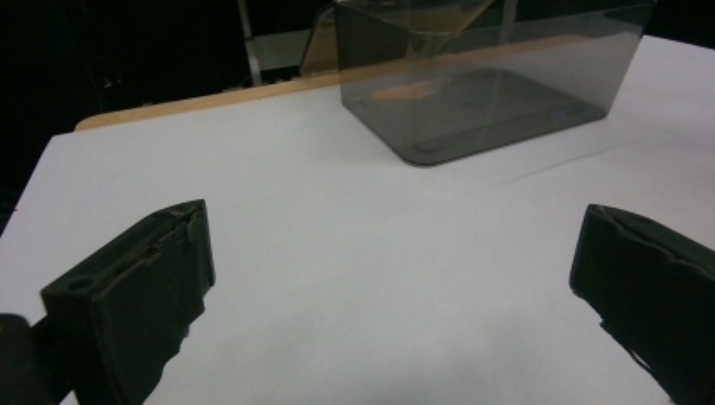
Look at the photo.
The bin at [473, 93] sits 26cm from the camera.
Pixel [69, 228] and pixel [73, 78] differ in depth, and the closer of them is pixel [69, 228].
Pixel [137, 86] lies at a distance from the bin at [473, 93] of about 194cm.
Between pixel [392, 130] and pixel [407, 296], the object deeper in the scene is pixel [392, 130].
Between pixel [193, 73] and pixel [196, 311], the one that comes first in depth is pixel [196, 311].
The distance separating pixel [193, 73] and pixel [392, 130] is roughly 154cm.
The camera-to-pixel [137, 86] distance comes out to 175cm.
